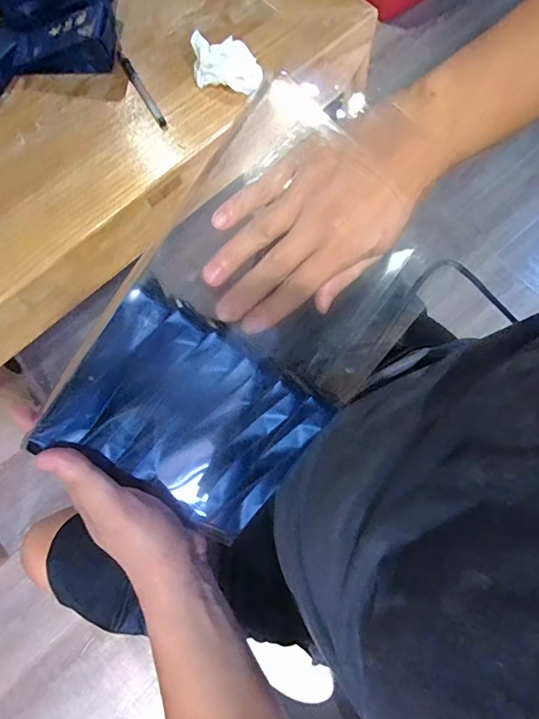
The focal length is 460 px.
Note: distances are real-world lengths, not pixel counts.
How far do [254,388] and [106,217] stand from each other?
0.35m

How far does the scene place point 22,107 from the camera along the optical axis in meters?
0.59

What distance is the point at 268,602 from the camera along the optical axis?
498mm

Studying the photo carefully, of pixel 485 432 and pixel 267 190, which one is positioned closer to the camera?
pixel 485 432

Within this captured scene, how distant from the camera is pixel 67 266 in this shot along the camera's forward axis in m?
0.55

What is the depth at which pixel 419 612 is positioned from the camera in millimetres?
232

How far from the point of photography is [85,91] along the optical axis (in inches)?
23.32

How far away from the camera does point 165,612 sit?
30.3cm

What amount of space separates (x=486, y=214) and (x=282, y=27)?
99.5 cm

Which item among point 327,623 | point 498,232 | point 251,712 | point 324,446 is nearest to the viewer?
point 251,712

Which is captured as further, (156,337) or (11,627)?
(11,627)

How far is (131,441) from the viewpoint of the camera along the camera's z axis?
31.0cm

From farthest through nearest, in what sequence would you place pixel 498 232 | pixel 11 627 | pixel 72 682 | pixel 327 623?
pixel 498 232 → pixel 11 627 → pixel 72 682 → pixel 327 623

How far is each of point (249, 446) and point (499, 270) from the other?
1246 millimetres

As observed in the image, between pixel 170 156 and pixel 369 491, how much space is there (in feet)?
1.47

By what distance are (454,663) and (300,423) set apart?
16.9 cm

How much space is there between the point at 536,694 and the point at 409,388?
236mm

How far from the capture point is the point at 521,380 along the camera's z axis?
0.27 meters

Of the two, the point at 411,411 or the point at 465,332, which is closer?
the point at 411,411

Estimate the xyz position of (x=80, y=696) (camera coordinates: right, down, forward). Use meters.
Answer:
(-0.413, 0.736, 0.977)

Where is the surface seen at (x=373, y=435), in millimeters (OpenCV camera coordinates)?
(81, 60, 361)

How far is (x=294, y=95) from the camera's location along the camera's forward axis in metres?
0.60

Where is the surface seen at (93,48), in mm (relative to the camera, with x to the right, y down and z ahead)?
(-211, -370, 568)
